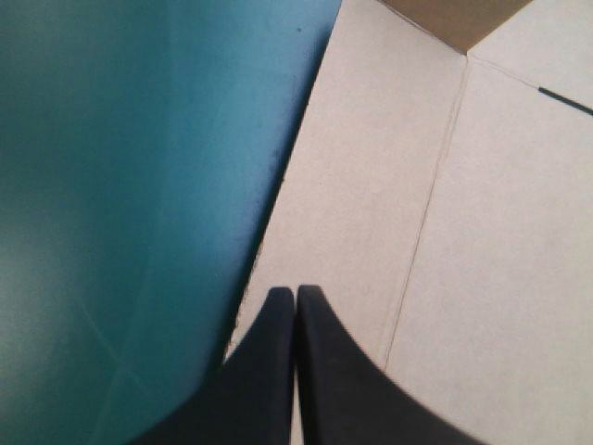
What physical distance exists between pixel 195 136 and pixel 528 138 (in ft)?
0.718

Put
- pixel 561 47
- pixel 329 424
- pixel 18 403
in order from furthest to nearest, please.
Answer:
pixel 561 47, pixel 18 403, pixel 329 424

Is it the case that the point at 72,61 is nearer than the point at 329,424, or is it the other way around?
the point at 329,424

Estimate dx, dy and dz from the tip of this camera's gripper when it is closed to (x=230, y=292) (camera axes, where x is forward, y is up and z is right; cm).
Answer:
(14.0, -2.1, -3.7)

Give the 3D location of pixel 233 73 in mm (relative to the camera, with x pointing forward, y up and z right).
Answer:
(273, 75, -35)

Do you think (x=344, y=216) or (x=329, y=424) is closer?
(x=329, y=424)

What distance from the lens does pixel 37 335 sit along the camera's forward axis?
0.237 metres

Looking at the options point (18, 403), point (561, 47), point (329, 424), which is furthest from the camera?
point (561, 47)

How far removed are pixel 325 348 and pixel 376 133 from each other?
21.8 cm

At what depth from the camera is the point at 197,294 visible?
0.256 m

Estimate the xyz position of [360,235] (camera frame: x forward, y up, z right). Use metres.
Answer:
(0.279, -0.022, 0.041)

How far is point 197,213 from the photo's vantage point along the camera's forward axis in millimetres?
260

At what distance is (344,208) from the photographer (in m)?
0.278

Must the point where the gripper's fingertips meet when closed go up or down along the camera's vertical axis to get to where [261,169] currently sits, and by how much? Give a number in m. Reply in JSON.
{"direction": "up", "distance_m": 0.049}

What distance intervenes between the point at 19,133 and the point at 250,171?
124 millimetres

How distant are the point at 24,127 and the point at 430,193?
9.33 inches

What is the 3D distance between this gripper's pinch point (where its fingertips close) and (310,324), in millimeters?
26

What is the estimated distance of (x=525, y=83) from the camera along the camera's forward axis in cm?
31.4

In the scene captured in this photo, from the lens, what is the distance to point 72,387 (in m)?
0.238

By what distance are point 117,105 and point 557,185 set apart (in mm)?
285

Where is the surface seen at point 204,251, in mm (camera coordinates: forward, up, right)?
(259, -30, -50)

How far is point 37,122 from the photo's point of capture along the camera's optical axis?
249mm

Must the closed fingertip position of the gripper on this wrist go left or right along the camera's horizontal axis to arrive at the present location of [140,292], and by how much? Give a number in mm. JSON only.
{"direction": "left", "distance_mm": 84}

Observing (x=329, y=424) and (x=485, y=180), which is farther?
(x=485, y=180)

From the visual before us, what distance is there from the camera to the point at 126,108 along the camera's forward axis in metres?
0.259

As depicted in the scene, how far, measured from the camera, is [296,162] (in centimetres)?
27.4

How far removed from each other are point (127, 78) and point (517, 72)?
0.251 m
